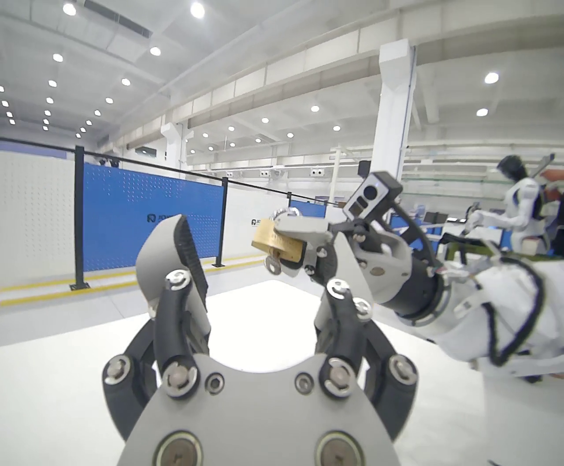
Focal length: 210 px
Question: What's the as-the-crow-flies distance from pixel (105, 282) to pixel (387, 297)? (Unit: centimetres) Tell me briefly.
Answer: Close to 230.8 cm.

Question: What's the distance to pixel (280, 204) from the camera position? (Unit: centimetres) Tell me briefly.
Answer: Close to 363.9 cm.

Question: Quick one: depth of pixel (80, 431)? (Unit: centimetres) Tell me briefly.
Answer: Estimated at 20.8 cm.

